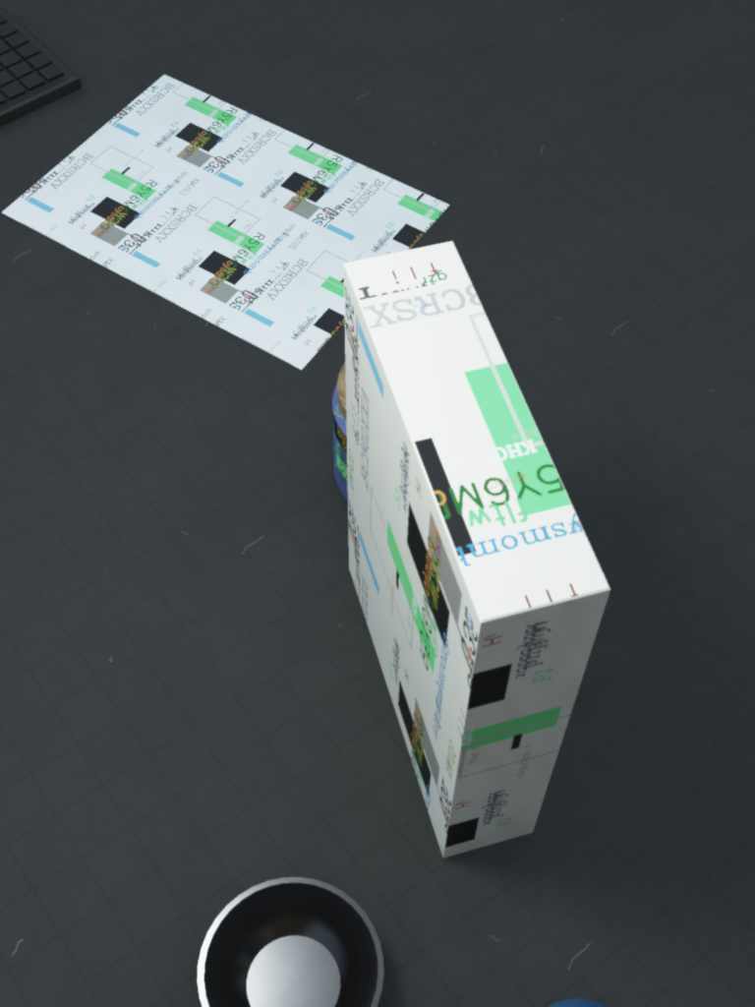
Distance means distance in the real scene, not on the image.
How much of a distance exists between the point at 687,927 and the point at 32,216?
72.4cm

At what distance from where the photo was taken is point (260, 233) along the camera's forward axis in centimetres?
102.0

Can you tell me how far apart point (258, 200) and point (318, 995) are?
62.7 cm

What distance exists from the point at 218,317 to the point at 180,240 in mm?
89

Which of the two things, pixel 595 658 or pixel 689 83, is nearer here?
pixel 595 658

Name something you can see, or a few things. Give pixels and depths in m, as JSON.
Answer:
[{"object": "box", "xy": [461, 547], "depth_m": 0.521}]

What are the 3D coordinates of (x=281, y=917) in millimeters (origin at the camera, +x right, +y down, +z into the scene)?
(-53, 230, 708)

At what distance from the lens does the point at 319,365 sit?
94.5 cm

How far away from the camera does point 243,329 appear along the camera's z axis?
3.159ft

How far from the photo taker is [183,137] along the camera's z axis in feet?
3.555

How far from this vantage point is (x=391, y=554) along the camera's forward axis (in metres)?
0.668

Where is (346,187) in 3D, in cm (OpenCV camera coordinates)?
(-2.6, -26.1, 105.1)

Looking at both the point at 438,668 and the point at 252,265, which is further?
the point at 252,265

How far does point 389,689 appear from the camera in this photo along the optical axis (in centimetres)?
79.2

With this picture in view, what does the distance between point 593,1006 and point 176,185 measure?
0.722 metres

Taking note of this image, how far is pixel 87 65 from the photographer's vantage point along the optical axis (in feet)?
3.727

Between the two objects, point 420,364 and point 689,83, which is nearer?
point 420,364

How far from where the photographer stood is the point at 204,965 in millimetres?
672
